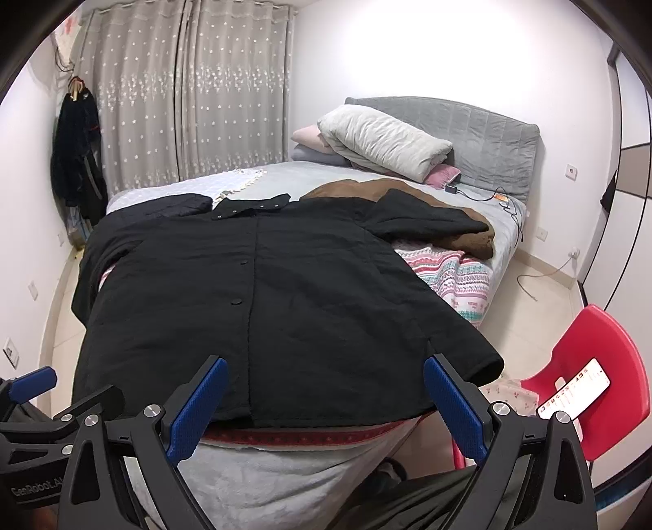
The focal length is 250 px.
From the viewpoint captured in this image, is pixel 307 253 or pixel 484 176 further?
pixel 484 176

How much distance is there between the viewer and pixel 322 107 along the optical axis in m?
2.070

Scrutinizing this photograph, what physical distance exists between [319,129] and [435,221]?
4.475ft

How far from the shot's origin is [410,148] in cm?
129.7

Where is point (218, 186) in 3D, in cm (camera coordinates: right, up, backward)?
(-49.3, 45.0, -99.8)

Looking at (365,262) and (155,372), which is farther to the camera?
(365,262)

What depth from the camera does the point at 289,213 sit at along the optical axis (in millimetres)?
615

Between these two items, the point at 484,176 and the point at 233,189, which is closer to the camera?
the point at 233,189

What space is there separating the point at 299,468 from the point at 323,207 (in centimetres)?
57.1

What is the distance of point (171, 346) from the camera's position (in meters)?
0.229

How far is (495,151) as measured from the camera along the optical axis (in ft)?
3.984

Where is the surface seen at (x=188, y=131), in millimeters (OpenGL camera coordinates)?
(-1252, 1390, -1688)

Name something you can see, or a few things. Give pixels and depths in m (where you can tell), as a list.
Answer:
- phone (575, 394)
- bed (285, 473): 0.150 m
- curtain (188, 102): 1.533 m
- brown garment (469, 232): 0.555 m
- red chair (594, 334)
- grey headboard (489, 139): 1.212 m

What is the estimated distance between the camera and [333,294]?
333 millimetres

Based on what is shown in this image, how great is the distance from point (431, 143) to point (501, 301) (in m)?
1.041

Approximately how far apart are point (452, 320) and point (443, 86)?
6.631 feet

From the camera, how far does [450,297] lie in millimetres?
382

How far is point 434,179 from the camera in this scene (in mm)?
1319
